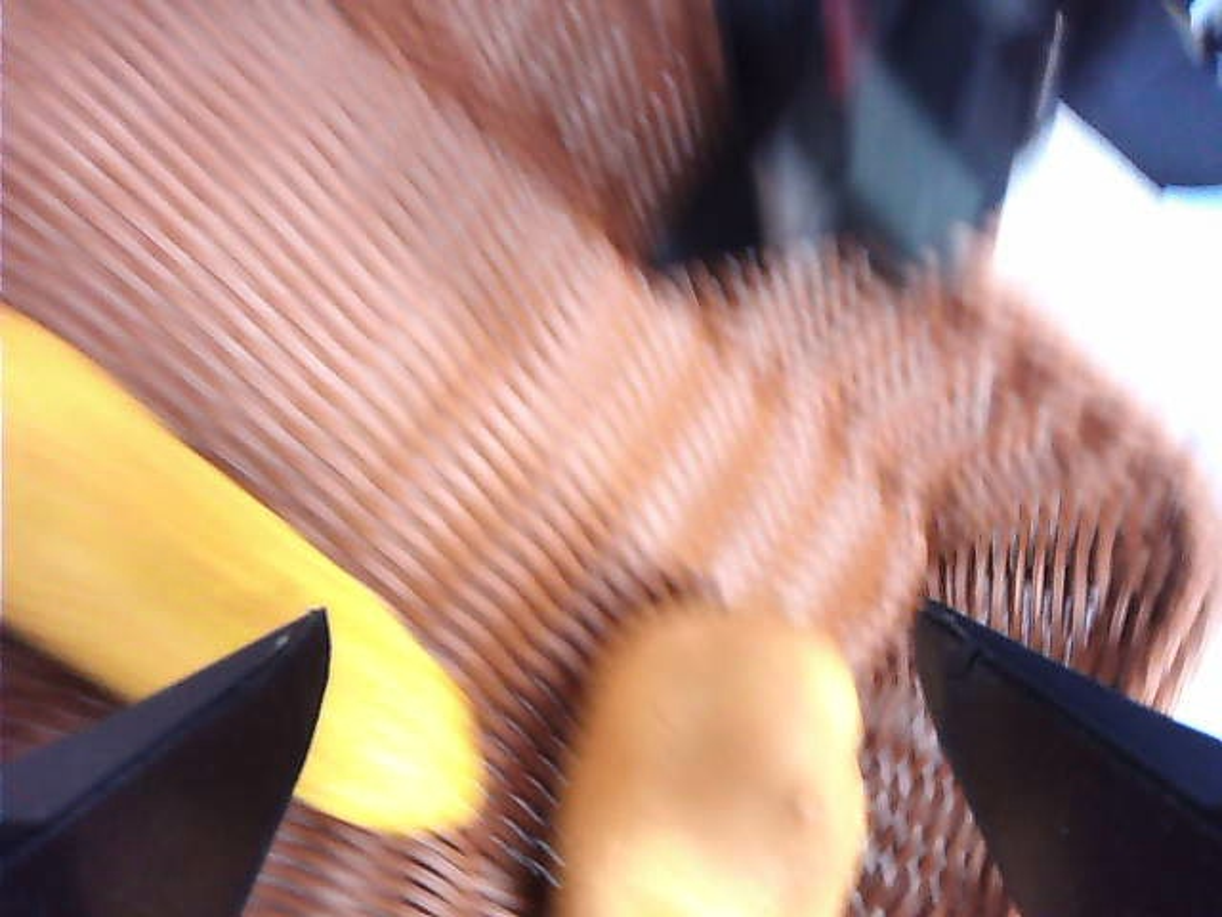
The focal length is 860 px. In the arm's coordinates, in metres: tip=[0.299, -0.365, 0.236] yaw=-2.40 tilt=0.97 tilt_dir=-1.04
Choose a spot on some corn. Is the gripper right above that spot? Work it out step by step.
Corn: pixel (170, 614)
Spot straight below the gripper: (533, 753)
Gap right in the image ≈ -0.068 m
Gap up in the image ≈ 0.004 m
Image right, in the arm's axes = (cos(yaw), sin(yaw)) = (cos(-2.40), sin(-2.40)) = (-0.737, -0.675)
Image up, in the arm's axes = (-sin(yaw), cos(yaw)) = (0.675, -0.737)
Move = gap right · image right + gap up · image up = -0.068 · (-0.737, -0.675) + 0.004 · (0.675, -0.737) = (0.053, 0.043) m
Target = tip + move = (0.299, -0.365) + (0.053, 0.043) = (0.352, -0.322) m
Length of the move = √(0.053² + 0.043²) = 0.068 m
Lined up (within 0.02 m)? 0.068 ≥ 0.02, so no
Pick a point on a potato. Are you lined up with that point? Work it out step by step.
Potato: pixel (705, 782)
Spot straight below the gripper: (533, 753)
Gap right in the image ≈ 0.030 m
Gap up in the image ≈ -0.009 m
Image right, in the arm's axes = (cos(yaw), sin(yaw)) = (cos(-2.40), sin(-2.40)) = (-0.737, -0.675)
Image up, in the arm's axes = (-sin(yaw), cos(yaw)) = (0.675, -0.737)
Move = gap right · image right + gap up · image up = 0.030 · (-0.737, -0.675) + (-0.009) · (0.675, -0.737) = (-0.028, -0.014) m
Target = tip + move = (0.299, -0.365) + (-0.028, -0.014) = (0.271, -0.379) m
Length of the move = √((-0.028)² + (-0.014)²) = 0.031 m
Lined up (within 0.02 m)? 0.031 ≥ 0.02, so no
